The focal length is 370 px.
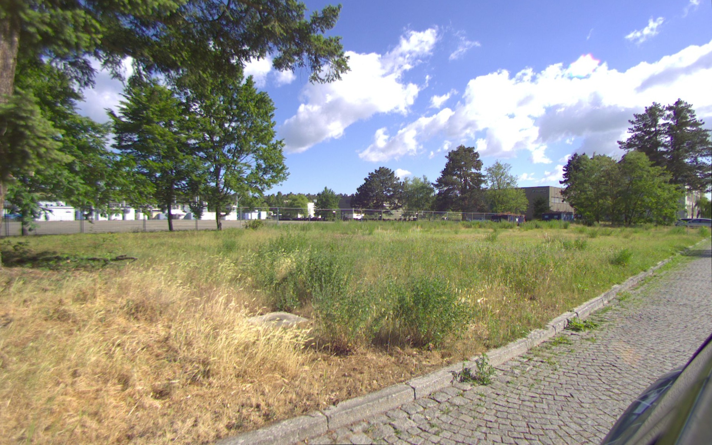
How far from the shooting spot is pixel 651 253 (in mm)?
13395

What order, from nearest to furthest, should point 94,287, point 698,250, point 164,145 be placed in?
point 94,287, point 698,250, point 164,145

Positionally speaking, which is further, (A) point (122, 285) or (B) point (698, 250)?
(B) point (698, 250)

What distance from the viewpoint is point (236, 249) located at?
13.7 metres

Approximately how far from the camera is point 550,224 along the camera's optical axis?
40.9 m

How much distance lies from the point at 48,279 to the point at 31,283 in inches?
12.3

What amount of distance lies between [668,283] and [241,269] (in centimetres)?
975

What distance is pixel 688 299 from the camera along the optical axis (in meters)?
6.80

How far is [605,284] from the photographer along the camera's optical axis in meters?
7.74

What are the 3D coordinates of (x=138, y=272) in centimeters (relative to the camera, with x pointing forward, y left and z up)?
(681, 394, -96)

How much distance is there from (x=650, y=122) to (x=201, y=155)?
241 feet

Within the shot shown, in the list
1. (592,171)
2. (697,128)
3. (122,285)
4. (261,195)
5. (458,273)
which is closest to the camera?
(122,285)

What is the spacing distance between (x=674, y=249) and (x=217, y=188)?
23.4 m

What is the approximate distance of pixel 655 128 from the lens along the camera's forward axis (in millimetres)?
61906

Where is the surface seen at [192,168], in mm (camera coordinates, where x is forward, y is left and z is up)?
(22042, 9514, 2888)

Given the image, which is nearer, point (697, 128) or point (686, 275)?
point (686, 275)

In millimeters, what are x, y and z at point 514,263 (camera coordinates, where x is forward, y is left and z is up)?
(8105, -3590, -965)

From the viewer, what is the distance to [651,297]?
7217mm

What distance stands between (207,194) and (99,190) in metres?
14.6

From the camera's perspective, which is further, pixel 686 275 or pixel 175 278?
pixel 686 275

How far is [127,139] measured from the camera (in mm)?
23767

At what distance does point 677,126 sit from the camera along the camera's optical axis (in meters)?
59.6

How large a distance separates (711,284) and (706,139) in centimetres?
7213
